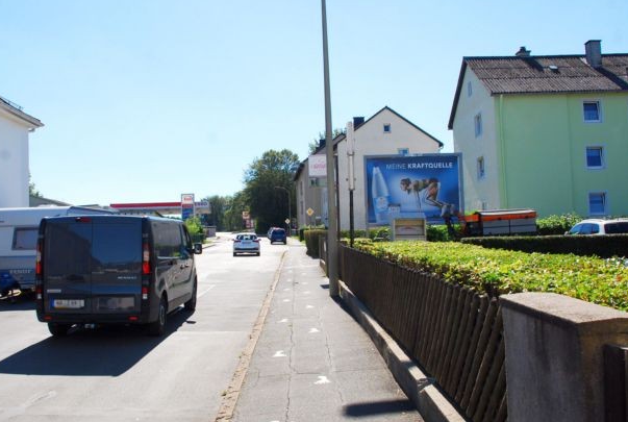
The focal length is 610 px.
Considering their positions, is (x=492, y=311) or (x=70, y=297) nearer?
(x=492, y=311)

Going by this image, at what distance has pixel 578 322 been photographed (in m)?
2.40

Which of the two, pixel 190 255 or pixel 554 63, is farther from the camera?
pixel 554 63

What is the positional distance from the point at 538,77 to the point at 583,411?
3866cm

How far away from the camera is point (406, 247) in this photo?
9828 mm

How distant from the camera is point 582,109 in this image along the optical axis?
37.2m

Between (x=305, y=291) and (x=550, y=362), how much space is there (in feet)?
47.4

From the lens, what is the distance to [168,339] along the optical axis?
10.0 m

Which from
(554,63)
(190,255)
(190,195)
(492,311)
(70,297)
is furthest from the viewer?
(190,195)

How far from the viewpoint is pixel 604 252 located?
2366 centimetres

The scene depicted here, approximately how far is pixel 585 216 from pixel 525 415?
120 ft

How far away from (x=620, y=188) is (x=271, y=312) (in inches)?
1205

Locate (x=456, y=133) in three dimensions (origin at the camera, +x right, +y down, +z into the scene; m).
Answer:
(10.20, -5.52, 44.31)

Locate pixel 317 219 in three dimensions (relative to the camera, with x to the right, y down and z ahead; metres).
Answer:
(0.34, 1.04, 75.11)

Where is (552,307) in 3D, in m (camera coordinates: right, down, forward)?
(1.06, 0.43, 2.76)

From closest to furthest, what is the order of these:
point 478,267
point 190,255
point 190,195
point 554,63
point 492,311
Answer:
point 492,311
point 478,267
point 190,255
point 554,63
point 190,195

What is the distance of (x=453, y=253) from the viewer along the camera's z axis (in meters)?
7.30

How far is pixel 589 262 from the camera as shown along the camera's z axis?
5.27 metres

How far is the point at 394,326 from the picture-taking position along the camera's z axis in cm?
789

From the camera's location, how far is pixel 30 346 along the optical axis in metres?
9.30

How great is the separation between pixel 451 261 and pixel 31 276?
13407 mm

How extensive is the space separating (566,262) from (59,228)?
25.3 ft

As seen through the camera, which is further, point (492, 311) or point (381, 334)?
point (381, 334)
